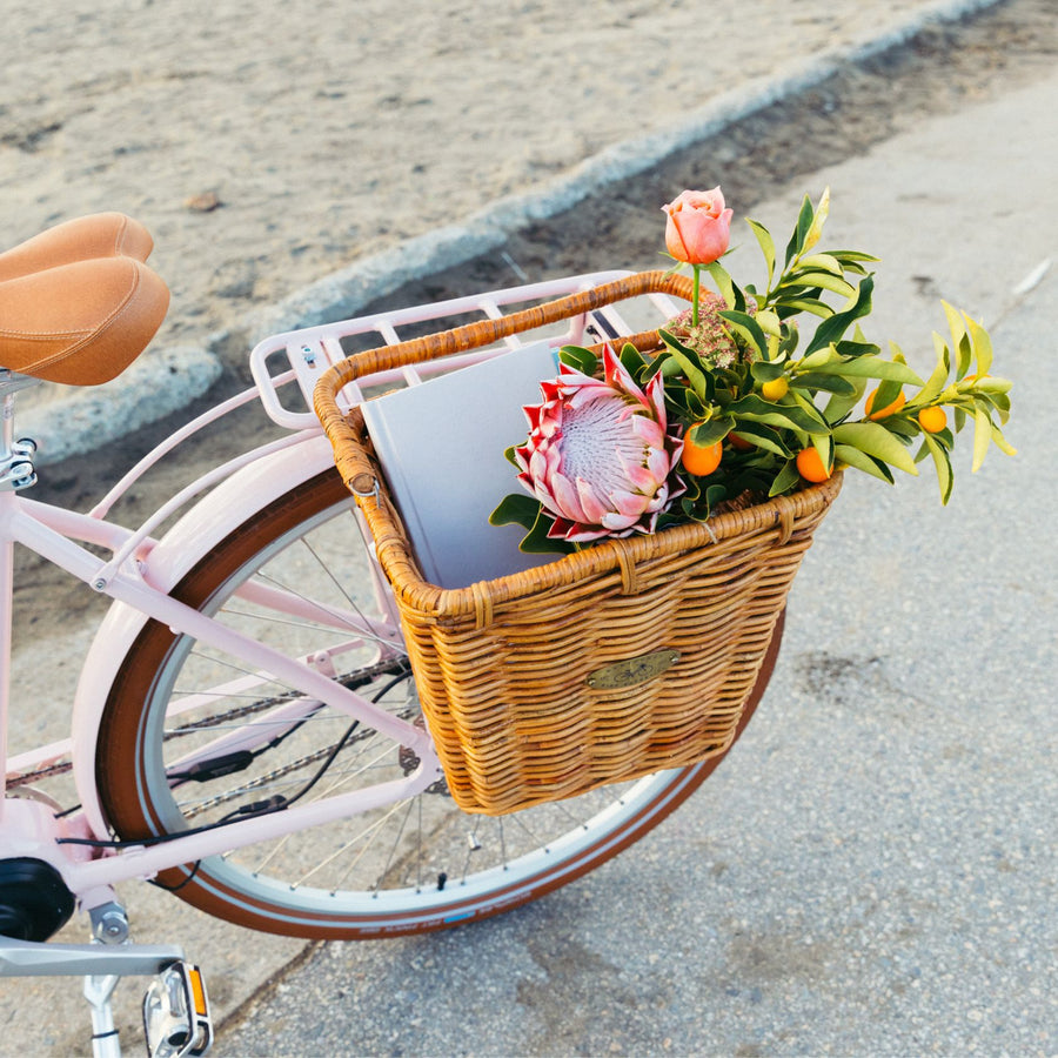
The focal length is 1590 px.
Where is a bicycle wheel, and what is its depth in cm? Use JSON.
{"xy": [326, 754], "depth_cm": 156.3}
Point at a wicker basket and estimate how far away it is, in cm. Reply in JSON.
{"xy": [578, 616], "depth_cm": 113.0}
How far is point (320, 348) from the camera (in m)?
1.32
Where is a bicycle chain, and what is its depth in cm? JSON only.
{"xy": [213, 722], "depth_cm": 152.4}
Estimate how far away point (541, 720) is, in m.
1.20
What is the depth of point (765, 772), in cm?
175.7
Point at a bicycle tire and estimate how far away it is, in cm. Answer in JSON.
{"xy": [335, 904], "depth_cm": 153.5}
